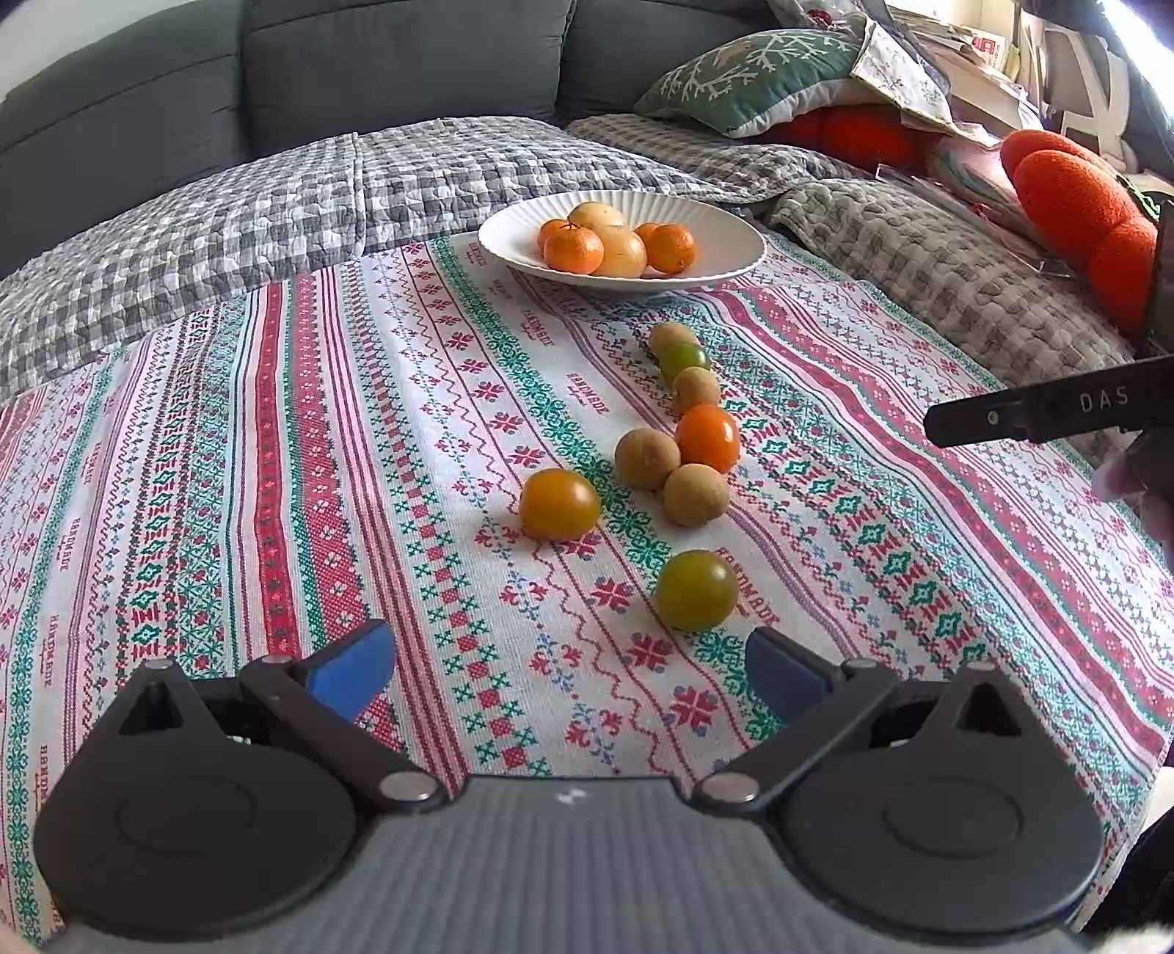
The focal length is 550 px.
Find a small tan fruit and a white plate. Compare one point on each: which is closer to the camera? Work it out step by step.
Small tan fruit: pixel (646, 455), depth ≈ 22.9 cm
White plate: pixel (731, 246), depth ≈ 37.6 cm
Comparison: 22.9 < 37.6
Closer to the camera: small tan fruit
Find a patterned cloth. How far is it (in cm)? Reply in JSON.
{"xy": [312, 455], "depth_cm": 25.2}
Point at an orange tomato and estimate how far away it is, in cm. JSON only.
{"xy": [706, 432], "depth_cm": 23.4}
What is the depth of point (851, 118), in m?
0.535
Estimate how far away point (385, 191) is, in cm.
42.3
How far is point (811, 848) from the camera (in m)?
0.047
